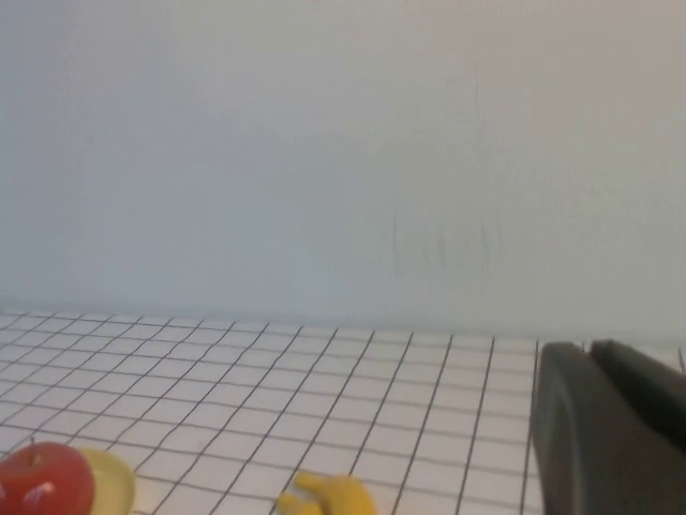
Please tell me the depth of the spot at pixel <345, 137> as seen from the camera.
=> 0.722 m
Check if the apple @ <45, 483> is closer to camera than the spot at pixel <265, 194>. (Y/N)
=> Y
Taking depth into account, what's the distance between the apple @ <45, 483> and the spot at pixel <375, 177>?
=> 0.442 m
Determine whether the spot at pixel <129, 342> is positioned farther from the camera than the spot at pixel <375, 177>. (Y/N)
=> Y
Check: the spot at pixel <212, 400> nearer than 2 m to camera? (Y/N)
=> Y
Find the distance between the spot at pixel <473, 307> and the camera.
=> 0.758 m
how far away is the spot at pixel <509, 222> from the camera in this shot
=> 0.704 m
